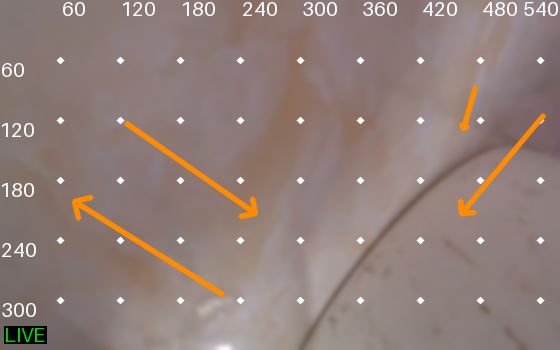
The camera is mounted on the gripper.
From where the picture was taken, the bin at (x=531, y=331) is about 12.8 cm away.
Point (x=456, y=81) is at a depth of 14.9 cm.
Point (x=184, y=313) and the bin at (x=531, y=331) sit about 10.5 cm from each other.
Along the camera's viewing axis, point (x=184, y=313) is 10.0 cm out.
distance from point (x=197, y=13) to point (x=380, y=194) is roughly 10.0 cm
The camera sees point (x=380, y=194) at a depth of 14.7 cm.
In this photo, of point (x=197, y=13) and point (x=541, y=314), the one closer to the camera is point (x=197, y=13).
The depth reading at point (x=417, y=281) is 14.7 cm.
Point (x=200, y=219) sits 9.0 cm from the camera.
